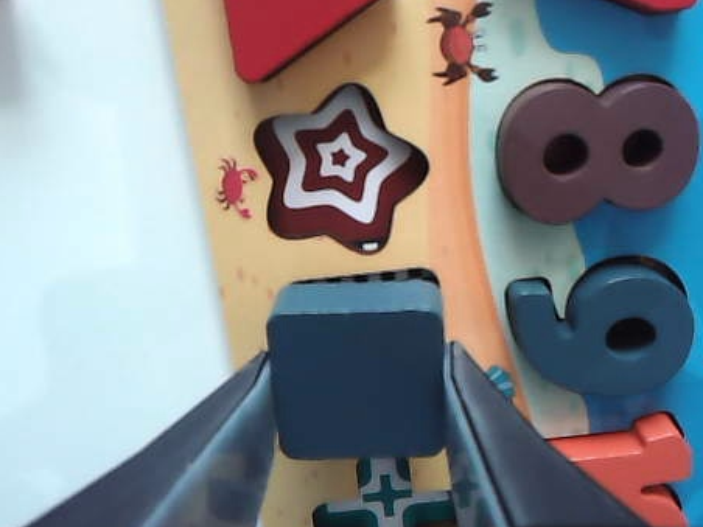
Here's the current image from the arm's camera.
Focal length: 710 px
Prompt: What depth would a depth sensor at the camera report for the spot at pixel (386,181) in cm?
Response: 14.9 cm

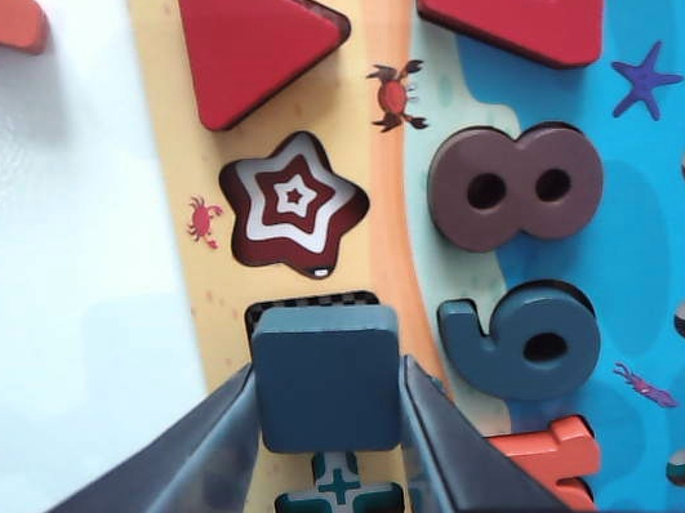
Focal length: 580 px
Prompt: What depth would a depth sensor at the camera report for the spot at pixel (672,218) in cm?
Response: 14.1 cm

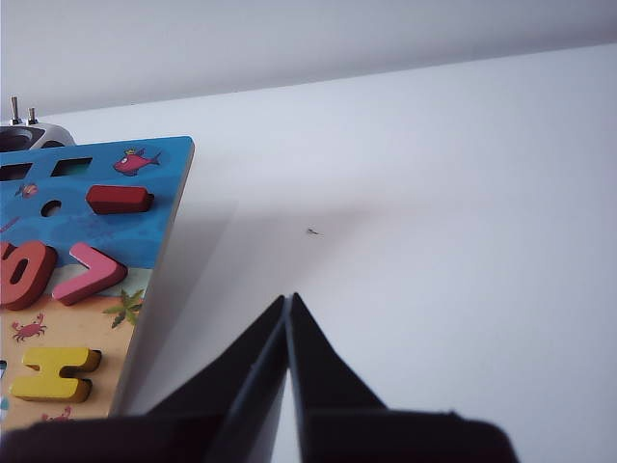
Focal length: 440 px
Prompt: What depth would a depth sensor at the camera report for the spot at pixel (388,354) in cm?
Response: 22.6 cm

